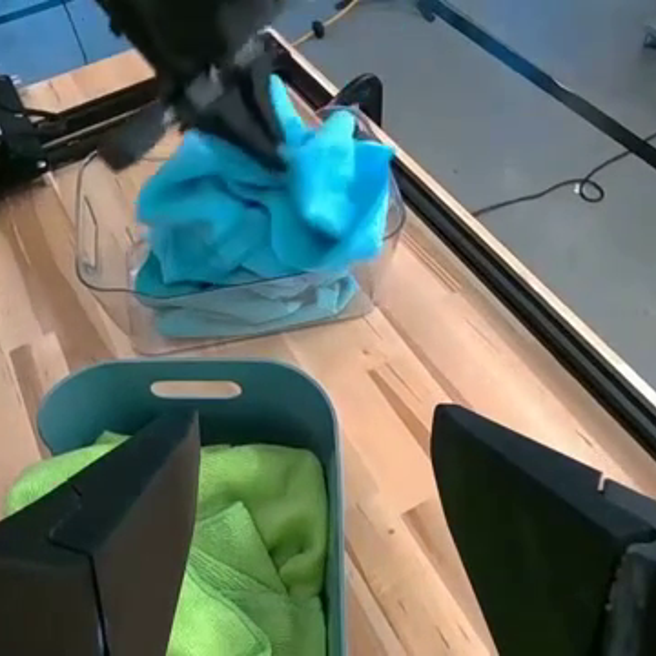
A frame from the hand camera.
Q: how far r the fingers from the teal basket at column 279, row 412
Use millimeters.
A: 288
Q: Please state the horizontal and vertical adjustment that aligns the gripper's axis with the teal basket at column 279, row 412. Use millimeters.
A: left: 4, then down: 136
